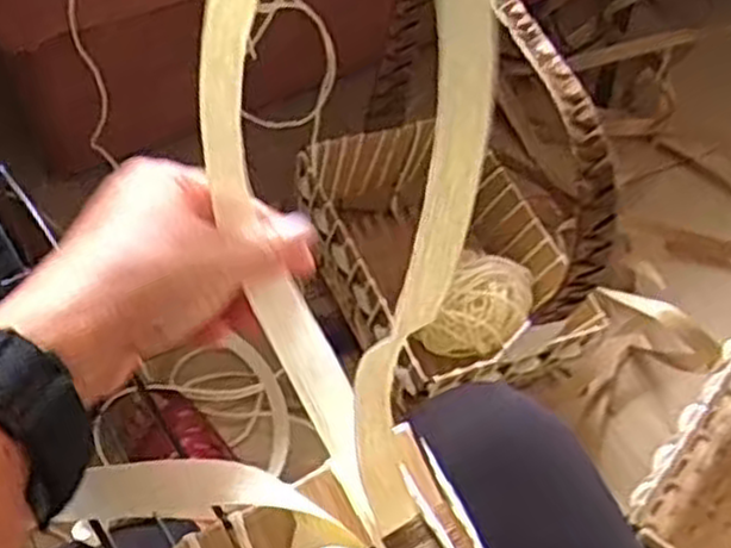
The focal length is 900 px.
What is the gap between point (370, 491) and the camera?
36.5 cm

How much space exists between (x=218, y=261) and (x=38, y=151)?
3.296 ft

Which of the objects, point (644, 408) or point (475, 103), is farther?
point (644, 408)

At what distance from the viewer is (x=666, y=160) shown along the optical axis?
1389 mm

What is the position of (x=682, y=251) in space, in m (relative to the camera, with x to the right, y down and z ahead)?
(0.428, -0.028, 1.315)

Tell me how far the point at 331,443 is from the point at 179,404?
2.189 ft

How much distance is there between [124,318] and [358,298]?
752 millimetres

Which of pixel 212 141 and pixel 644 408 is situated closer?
pixel 212 141

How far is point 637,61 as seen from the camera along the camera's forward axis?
5.039 ft

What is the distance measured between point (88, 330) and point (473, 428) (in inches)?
13.13

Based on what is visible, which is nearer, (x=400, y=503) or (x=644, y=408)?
(x=400, y=503)

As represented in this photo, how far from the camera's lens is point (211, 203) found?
359 millimetres

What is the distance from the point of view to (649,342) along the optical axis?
1177mm

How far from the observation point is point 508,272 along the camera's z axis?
105.6 cm

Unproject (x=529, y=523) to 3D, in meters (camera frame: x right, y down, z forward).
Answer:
(0.096, 0.151, 0.555)

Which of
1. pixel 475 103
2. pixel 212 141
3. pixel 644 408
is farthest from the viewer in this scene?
pixel 644 408

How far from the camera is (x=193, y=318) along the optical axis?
31.5 cm

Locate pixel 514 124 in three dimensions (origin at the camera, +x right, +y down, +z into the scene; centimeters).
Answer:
(20.4, -20.9, 132.3)

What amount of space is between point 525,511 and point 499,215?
0.608 meters

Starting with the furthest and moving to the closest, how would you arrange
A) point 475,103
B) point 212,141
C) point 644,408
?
point 644,408 > point 212,141 > point 475,103

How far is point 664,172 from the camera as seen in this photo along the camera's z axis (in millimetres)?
1374

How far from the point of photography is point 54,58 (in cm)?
99.7

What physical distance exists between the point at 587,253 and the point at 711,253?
1.825 feet
